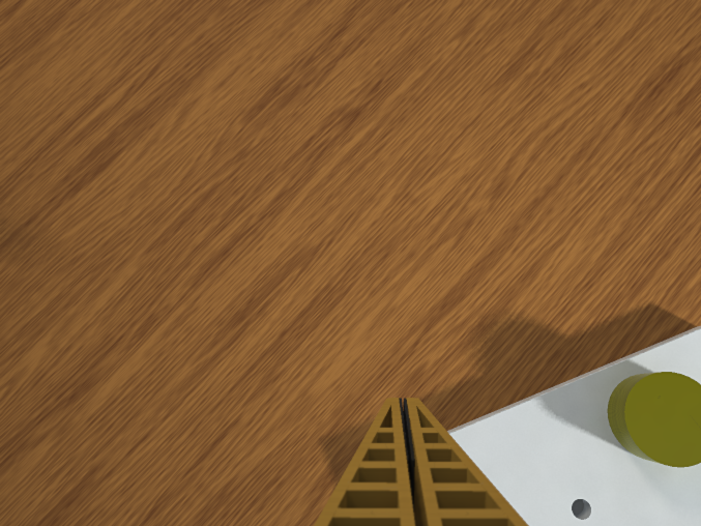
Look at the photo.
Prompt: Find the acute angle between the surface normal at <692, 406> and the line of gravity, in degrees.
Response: 0°

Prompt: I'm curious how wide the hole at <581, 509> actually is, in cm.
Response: 1.0 cm

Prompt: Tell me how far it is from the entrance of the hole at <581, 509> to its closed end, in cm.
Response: 1.1 cm

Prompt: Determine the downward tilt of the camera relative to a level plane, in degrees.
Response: 72°

